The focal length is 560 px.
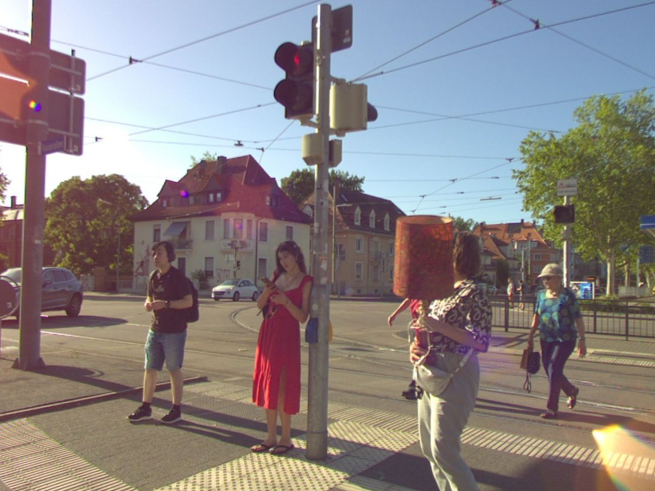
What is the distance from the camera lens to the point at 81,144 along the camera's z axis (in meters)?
8.73

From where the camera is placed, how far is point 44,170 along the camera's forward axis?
310 inches

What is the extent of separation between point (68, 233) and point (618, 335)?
179 feet

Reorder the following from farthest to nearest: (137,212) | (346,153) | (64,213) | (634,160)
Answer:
(137,212) > (64,213) > (634,160) > (346,153)

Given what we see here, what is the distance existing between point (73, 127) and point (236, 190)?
1730 inches

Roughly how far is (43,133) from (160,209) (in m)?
50.2

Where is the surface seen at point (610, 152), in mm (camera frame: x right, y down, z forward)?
(22333, -7180, 46440)

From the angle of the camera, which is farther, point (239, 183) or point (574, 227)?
point (239, 183)

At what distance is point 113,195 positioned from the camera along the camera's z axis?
60185 millimetres

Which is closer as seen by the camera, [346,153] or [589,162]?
[346,153]

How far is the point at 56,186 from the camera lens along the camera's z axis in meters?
62.5

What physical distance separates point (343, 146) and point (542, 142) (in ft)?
182

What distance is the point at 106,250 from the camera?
59489mm

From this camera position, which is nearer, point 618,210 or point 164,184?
point 618,210

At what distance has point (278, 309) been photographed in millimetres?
4420

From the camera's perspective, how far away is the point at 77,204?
65791 millimetres

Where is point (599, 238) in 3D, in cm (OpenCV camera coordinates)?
(2533, -64, 5442)

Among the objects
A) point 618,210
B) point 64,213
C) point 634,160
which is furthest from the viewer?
point 64,213

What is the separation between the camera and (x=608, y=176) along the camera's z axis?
4405 cm

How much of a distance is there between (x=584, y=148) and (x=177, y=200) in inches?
1481

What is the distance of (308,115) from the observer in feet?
14.0

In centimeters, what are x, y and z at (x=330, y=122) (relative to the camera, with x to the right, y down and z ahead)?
(1, -94, 447)

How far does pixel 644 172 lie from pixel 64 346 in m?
48.7
